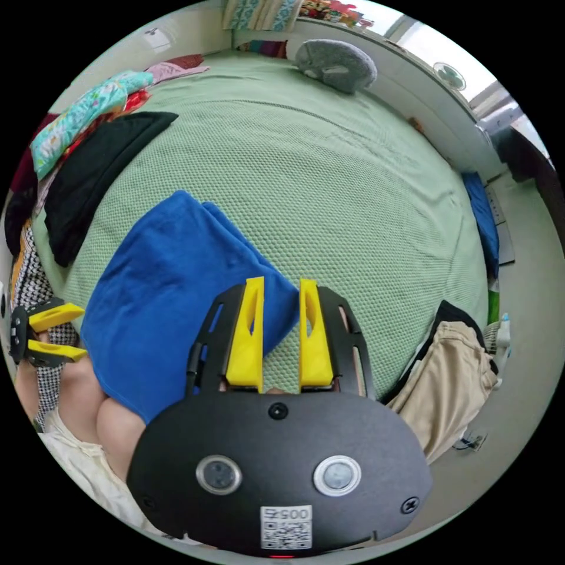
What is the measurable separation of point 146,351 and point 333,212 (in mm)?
332

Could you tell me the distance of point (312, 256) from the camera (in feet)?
0.716

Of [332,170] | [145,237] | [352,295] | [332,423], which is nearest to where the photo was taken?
[332,423]

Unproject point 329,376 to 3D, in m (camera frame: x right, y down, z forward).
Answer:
(0.019, 0.038, 0.061)

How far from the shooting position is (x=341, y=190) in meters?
0.248

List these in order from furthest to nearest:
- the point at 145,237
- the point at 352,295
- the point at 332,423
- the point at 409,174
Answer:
the point at 409,174
the point at 352,295
the point at 145,237
the point at 332,423

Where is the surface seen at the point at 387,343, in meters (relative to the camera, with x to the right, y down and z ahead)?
(0.161, 0.090, 0.217)

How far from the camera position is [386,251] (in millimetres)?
240

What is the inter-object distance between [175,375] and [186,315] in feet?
0.259

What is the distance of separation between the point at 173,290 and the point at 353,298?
23.8 centimetres

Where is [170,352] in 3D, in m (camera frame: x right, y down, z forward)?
(-0.142, 0.083, 0.165)

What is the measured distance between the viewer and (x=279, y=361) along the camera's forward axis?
19.3cm

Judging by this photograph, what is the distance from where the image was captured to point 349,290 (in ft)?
0.713

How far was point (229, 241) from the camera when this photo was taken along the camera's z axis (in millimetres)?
192

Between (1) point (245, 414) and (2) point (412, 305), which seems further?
(2) point (412, 305)

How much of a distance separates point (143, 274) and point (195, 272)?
2.77 inches

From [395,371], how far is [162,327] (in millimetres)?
351

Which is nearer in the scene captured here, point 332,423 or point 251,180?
point 332,423

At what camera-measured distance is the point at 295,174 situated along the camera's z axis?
9.32 inches

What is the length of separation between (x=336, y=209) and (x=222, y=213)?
173 mm

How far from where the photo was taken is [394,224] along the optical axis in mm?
259

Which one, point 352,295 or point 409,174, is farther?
point 409,174

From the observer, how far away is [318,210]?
232mm
